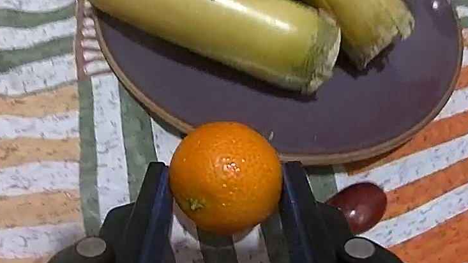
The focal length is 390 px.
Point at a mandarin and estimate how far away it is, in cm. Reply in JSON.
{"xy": [225, 176], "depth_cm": 10.5}
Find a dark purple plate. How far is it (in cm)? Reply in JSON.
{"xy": [354, 122], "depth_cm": 16.1}
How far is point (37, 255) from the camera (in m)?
0.122
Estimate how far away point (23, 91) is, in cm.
15.8
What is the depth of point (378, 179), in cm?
15.8
